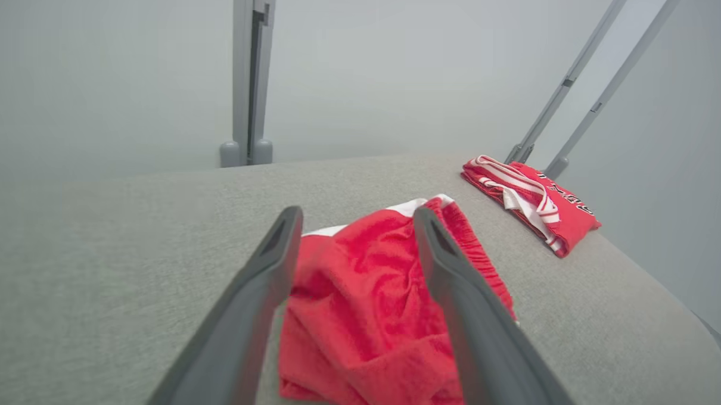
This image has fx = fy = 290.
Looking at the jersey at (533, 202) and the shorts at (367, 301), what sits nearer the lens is the shorts.
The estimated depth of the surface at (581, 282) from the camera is 337 millimetres.
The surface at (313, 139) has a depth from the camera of 705 millimetres.
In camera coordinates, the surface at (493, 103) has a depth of 907 millimetres.
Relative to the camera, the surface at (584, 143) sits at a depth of 992 millimetres.
